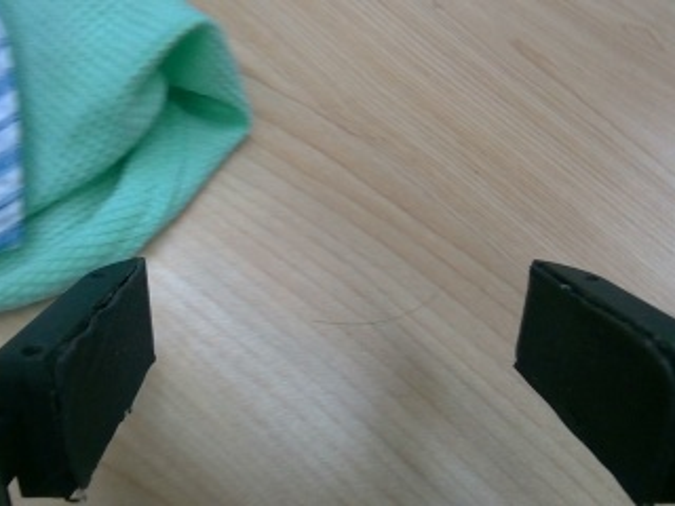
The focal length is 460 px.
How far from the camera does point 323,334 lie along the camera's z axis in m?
0.124

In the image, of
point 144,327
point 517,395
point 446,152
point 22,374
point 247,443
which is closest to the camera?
point 22,374

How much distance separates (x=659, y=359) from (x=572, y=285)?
0.020 metres

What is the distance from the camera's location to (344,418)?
0.116 m

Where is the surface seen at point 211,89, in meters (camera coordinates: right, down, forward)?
(-0.037, -0.049, 0.133)

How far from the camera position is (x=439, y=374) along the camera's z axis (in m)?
0.127

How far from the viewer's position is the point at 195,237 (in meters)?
0.127

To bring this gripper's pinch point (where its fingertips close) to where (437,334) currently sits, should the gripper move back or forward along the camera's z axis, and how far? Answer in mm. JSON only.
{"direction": "forward", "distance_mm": 19}

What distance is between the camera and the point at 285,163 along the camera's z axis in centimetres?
14.5

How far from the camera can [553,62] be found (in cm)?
19.4

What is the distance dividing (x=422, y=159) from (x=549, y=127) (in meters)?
0.056

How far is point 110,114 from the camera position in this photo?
0.386ft

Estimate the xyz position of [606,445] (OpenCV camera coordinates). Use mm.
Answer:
(43, 31, 77)

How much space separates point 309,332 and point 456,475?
51mm

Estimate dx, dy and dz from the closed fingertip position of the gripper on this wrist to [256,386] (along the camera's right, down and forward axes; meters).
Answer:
(-0.019, 0.025, 0.002)

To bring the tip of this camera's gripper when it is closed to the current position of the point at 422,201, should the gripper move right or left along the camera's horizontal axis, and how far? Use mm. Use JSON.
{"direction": "right", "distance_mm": 29}

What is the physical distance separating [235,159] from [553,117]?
0.121 m

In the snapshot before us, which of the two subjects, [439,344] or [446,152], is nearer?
[439,344]

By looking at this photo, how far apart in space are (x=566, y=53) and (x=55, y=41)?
0.625 ft

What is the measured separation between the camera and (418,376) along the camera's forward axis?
0.411ft

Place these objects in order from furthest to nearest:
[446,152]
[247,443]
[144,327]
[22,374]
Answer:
[446,152] > [247,443] > [144,327] > [22,374]

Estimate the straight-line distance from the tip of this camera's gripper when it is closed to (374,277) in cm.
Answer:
2.5

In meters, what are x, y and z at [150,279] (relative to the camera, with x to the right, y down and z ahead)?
(-0.051, 0.007, 0.120)

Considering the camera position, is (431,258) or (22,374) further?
(431,258)

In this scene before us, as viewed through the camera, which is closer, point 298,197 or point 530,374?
point 530,374

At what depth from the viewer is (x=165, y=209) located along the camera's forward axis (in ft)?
0.408
